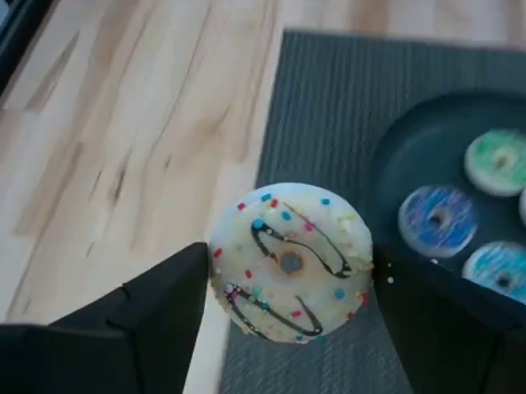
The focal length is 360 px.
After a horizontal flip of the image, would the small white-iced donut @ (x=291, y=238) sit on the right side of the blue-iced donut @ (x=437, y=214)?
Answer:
Yes
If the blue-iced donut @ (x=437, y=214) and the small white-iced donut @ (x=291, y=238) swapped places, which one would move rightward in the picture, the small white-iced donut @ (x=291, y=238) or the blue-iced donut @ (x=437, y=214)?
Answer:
The small white-iced donut
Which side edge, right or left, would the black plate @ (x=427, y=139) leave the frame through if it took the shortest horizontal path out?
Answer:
Right
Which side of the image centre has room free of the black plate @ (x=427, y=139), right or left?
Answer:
Left
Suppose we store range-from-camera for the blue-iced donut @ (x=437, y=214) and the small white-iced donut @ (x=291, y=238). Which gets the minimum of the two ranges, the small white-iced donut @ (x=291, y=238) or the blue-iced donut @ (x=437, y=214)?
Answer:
The small white-iced donut
